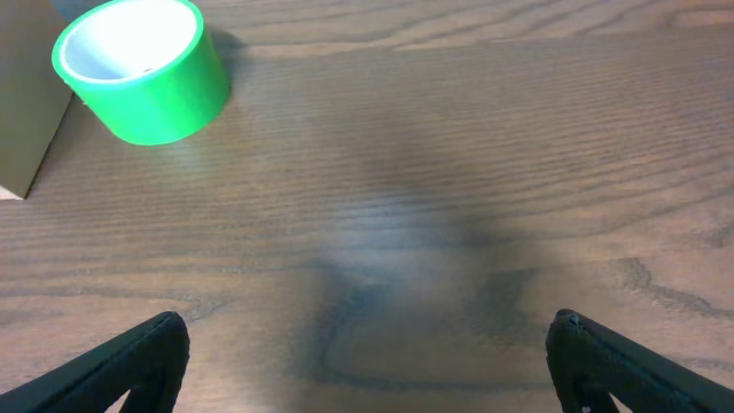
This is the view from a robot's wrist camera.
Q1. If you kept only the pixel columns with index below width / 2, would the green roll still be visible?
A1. yes

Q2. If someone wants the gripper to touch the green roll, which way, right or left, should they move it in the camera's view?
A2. left

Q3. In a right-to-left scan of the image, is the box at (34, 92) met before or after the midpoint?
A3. after

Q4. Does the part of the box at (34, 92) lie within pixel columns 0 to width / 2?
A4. yes

